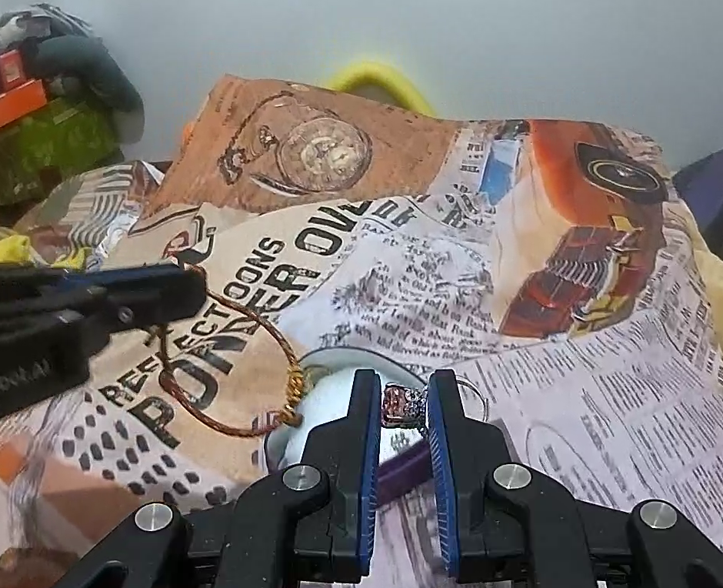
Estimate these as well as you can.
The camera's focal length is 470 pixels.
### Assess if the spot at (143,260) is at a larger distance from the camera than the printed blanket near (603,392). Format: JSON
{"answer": true}

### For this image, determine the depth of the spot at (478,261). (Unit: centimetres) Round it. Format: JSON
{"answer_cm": 40}

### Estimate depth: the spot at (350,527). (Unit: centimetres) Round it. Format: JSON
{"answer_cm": 7}

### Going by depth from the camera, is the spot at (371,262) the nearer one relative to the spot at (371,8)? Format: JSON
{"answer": true}

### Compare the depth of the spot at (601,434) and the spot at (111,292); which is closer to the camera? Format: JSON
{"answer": "spot at (111,292)"}

